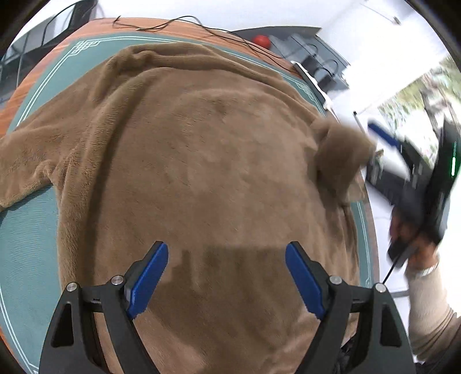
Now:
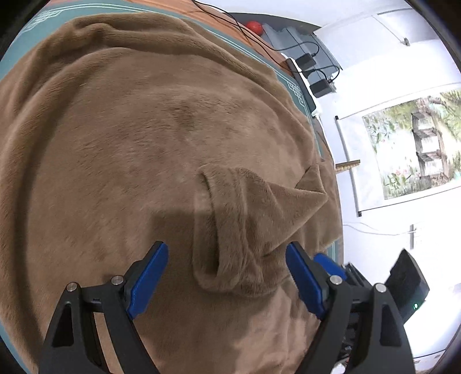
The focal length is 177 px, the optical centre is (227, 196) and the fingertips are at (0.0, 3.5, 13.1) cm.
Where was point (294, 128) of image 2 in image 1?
[304, 113]
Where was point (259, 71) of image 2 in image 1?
[266, 75]
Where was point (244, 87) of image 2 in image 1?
[257, 87]
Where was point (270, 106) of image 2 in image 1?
[281, 100]
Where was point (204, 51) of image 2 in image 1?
[223, 65]
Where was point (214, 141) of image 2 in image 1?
[243, 121]
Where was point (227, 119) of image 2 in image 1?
[250, 108]
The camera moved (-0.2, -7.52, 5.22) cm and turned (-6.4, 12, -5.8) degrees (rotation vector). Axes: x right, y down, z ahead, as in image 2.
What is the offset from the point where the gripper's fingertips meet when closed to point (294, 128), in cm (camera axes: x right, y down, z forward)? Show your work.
In image 1: (304, 113)
Lens distortion: too large to triangulate
Depth by eye ≈ 25.7 cm
Right of the camera ≈ 10.9 cm
Down from the camera ≈ -11.0 cm
From the fingertips = (right, down, depth) - fingertips = (10.9, -11.0, 25.7) - (0.0, 3.5, 13.1) = (10.9, -14.5, 12.6) cm
Between the fingers? no
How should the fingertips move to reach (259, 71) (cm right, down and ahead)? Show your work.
In image 1: (266, 75)
Lens distortion: too large to triangulate
Depth by eye ≈ 23.2 cm
Right of the camera ≈ 5.2 cm
Down from the camera ≈ -20.2 cm
From the fingertips = (right, down, depth) - fingertips = (5.2, -20.2, 23.2) - (0.0, 3.5, 13.1) = (5.2, -23.7, 10.1) cm
Between the fingers? no
